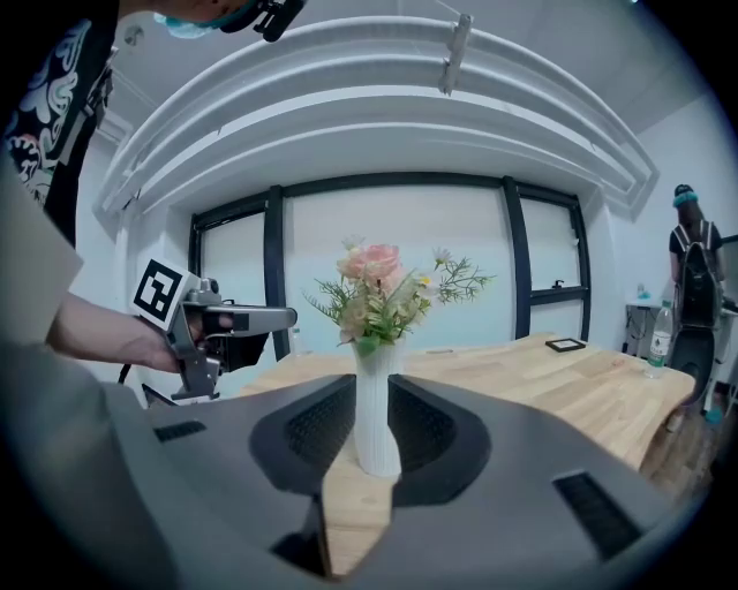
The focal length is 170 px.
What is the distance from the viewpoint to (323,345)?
114.0 cm

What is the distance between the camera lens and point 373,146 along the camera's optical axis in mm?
783

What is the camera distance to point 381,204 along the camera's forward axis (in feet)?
3.560

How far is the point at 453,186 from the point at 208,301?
1.411 metres

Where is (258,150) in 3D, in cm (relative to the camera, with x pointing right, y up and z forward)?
(-67.4, 86.5, 78.6)

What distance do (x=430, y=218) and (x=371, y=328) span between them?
111.4 centimetres

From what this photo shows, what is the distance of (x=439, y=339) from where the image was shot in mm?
1095

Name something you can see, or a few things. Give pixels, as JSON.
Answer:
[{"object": "person", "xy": [692, 271]}, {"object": "vase", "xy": [377, 402]}]

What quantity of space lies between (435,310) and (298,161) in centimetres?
125.1

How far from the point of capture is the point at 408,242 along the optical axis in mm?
1084

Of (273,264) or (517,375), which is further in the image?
(273,264)

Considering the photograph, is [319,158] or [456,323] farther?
[456,323]

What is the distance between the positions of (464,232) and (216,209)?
1932 millimetres

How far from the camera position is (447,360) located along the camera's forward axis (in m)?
0.625

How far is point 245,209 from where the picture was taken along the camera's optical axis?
1.065 meters

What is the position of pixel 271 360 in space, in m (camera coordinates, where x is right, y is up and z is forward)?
(-0.701, -0.501, 1.113)

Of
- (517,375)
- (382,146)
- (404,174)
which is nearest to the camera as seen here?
(517,375)

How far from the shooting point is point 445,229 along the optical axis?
1.067 m
